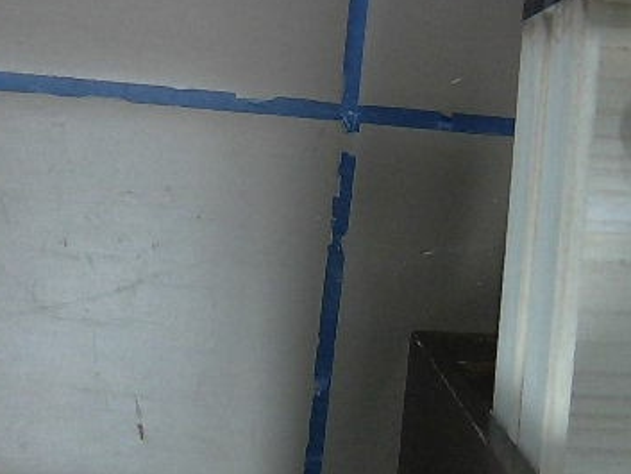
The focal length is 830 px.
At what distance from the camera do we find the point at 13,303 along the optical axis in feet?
1.506

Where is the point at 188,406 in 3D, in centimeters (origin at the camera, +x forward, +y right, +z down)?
(47.7, -7.4, 9.9)

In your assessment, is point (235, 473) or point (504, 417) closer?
point (504, 417)

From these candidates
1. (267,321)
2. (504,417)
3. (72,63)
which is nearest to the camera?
(504,417)

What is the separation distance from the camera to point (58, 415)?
18.61 inches

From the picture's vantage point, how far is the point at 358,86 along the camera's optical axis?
0.451m

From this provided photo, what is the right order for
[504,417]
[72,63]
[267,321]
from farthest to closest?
[267,321] > [72,63] > [504,417]

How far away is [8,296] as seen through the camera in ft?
1.504

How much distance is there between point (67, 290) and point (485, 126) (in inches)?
9.84

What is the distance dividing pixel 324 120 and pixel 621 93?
161 millimetres

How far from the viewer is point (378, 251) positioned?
0.468m

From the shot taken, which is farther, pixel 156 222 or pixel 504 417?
pixel 156 222

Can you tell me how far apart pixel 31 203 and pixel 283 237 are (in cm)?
14.1

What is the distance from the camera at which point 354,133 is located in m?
0.455

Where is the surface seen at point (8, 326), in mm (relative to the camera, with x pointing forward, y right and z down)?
(461, -175, 51)

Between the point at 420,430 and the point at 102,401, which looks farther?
the point at 102,401

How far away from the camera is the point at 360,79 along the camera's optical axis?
0.450 metres

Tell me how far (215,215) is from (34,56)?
129mm

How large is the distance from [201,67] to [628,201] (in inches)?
8.89

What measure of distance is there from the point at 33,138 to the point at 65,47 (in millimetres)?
52

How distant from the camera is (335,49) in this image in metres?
0.447

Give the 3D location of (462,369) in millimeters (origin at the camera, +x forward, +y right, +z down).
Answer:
(427, 75, 68)

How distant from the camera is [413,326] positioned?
47.7cm
